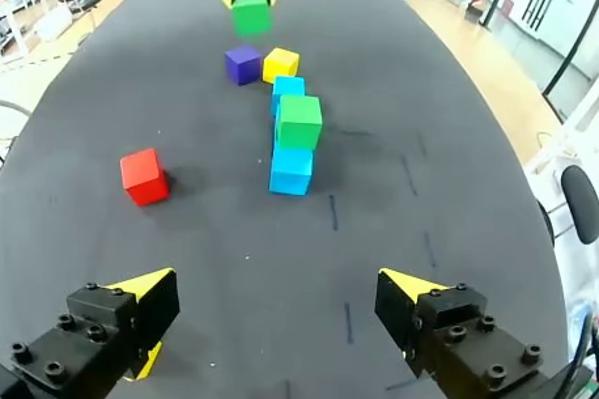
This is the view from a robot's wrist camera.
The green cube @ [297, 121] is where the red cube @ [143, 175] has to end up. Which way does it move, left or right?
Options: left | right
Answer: right
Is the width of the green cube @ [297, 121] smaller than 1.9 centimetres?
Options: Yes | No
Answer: No
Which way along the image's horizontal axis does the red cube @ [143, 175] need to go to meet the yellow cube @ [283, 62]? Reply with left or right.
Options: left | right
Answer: right
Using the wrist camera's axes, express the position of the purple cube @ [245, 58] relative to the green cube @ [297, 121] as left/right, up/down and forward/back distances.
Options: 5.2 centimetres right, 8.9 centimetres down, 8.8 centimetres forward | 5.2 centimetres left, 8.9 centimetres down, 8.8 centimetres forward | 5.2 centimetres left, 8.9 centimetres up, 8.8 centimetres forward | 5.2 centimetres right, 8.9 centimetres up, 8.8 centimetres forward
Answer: 5.2 centimetres left, 8.9 centimetres up, 8.8 centimetres forward
